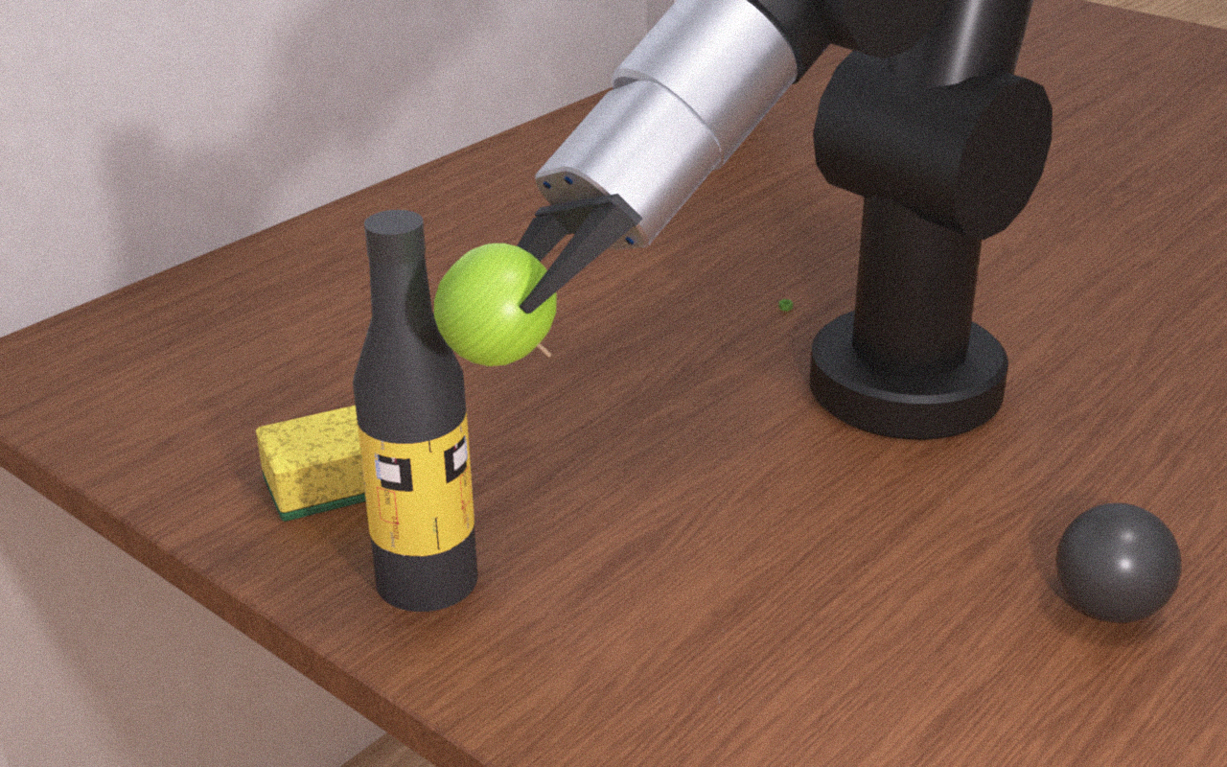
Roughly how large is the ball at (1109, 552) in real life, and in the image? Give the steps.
Real span ≈ 6.5 cm
Endpoints: (1075, 518), (1162, 606)
Span in pixels = √((1162 - 1075)² + (606 - 518)²) = 124 px
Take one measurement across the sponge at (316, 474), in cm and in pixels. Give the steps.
Real span ≈ 6.4 cm
Endpoints: (303, 417), (325, 511)
Span in pixels = √((325 - 303)² + (511 - 417)²) = 97 px
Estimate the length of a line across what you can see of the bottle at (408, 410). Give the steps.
Real span ≈ 5.8 cm
Endpoints: (357, 415), (465, 406)
Span in pixels = √((465 - 357)² + (415 - 406)²) = 108 px
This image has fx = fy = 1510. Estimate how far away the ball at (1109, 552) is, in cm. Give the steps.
Depth = focal length · real span / span in pixels = 1510 · 6.5 / 124 = 79.2 cm
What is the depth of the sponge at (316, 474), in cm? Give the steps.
Depth = focal length · real span / span in pixels = 1510 · 6.4 / 97 = 99.6 cm
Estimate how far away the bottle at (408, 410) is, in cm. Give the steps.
Depth = focal length · real span / span in pixels = 1510 · 5.8 / 108 = 81.1 cm
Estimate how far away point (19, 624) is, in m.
1.251
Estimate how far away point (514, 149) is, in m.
1.459
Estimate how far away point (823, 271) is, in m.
1.228
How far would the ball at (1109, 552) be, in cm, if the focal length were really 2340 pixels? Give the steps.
Depth = focal length · real span / span in pixels = 2340 · 6.5 / 124 = 122.7 cm
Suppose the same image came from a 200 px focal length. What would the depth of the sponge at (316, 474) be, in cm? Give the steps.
Depth = focal length · real span / span in pixels = 200 · 6.4 / 97 = 13.2 cm
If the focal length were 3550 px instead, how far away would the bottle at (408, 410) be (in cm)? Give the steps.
Depth = focal length · real span / span in pixels = 3550 · 5.8 / 108 = 190.6 cm
